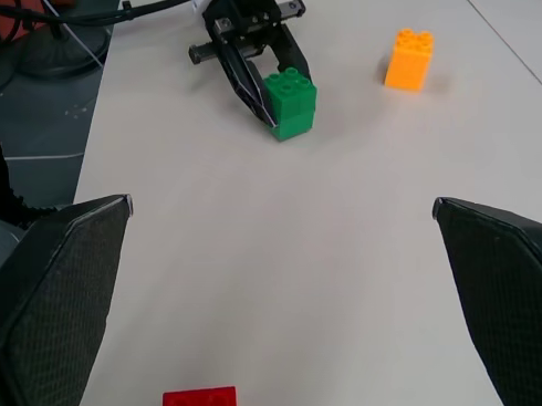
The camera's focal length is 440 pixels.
Weighing the spot at pixel [321, 118] against the spot at pixel [193, 288] for camera distance, the nearer is the spot at pixel [193, 288].
From where the picture was taken, the spot at pixel [491, 283] is about 8.0 centimetres away.
From the camera, the spot at pixel [198, 79] is more distant than the spot at pixel [346, 287] by 12.9 centimetres.
Of the pair the spot at pixel [60, 218] and the spot at pixel [231, 363], the one farther out is the spot at pixel [231, 363].
Straight-line distance, the spot at pixel [231, 363] to the spot at pixel [60, 218]: 16.6 centimetres.
The distance from the spot at pixel [346, 287] to the spot at pixel [193, 288] is 8.7 centimetres.
As the crow flies, the spot at pixel [198, 79] to the spot at pixel [321, 118] is 11.7 centimetres.
